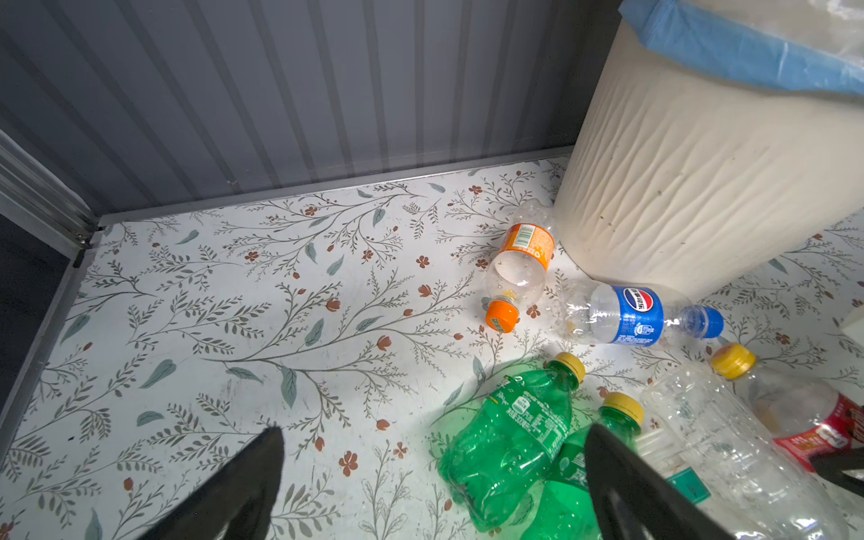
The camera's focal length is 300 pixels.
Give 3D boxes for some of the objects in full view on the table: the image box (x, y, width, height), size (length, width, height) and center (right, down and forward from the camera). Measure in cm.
- green plastic bottle: [438, 353, 147, 179], [15.2, 6.2, 5.0], [7.7, 12.5, 26.3] cm
- clear plastic bottle: [553, 279, 171, 71], [14.0, 9.4, 6.1], [20.3, 5.0, 31.1] cm

